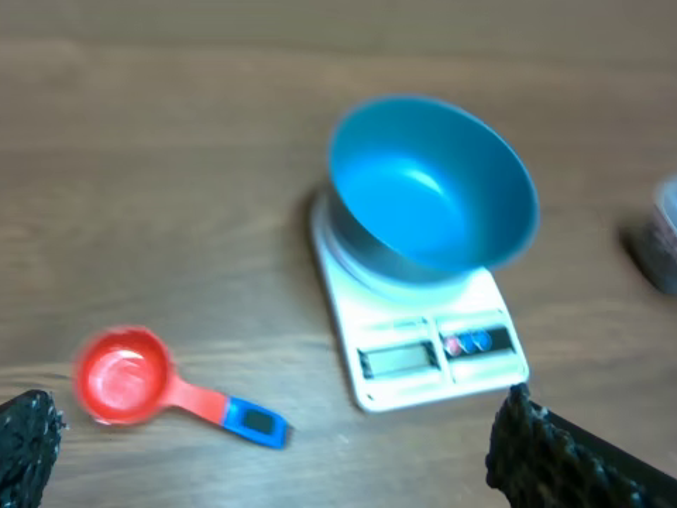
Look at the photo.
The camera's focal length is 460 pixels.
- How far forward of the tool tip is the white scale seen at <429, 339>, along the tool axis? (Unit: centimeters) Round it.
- 23 cm in the pointing direction.
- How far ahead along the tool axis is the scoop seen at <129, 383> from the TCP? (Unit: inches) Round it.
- 7 in or so.
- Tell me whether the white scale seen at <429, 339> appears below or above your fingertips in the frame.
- The white scale seen at <429, 339> appears above the fingertips in the frame.
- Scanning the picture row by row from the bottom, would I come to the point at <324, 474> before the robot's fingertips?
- Yes.
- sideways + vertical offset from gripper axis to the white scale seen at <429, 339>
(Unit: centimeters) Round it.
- Move the gripper 12 cm right and 15 cm down.
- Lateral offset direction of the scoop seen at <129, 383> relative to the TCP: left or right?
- Confirmed: left.
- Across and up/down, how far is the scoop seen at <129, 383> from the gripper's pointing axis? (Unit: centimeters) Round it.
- Aligning the claw with the scoop seen at <129, 383> in the end effector's frame takes 11 cm left and 15 cm down.
